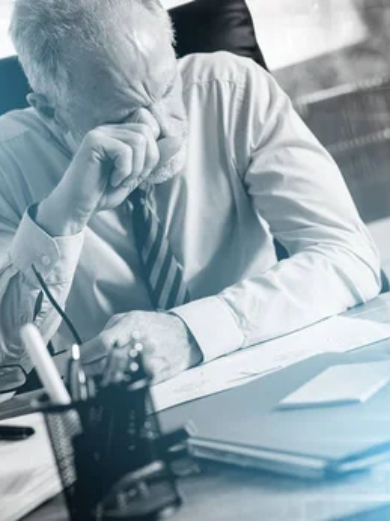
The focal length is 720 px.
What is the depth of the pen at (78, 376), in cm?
95.6
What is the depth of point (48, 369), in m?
0.977
